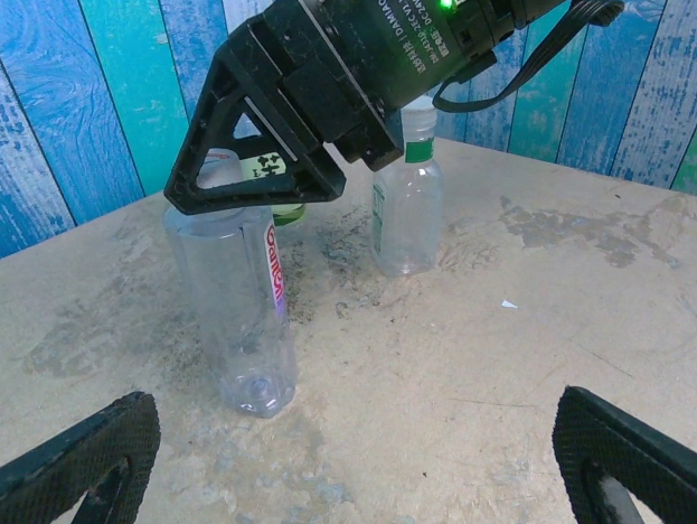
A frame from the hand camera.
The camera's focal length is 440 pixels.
* **the capped bottle at pixel [244, 317] distance from lens (inches):** 9.9
* **point [491, 157] camera range (inches):** 26.3
* **camera depth of the worktop at pixel [496, 363] (inches):** 13.4
* **point [540, 122] → the worktop at pixel [496, 363] length (inches):** 19.5
* **point [60, 252] camera depth (inches):** 19.0
